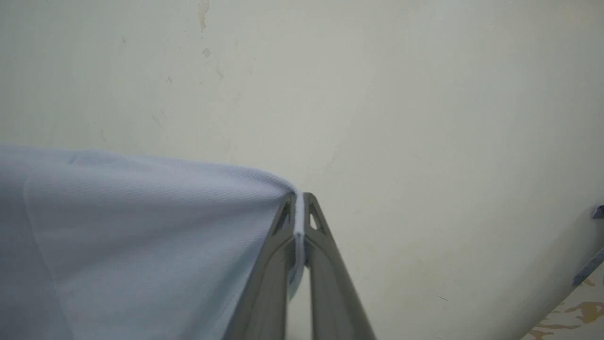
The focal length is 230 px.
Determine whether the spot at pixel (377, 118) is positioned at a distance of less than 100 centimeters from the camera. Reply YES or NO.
YES.
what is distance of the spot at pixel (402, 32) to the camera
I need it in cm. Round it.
Approximately 45 centimeters.
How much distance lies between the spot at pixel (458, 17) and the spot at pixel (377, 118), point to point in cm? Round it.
Approximately 25 centimeters.
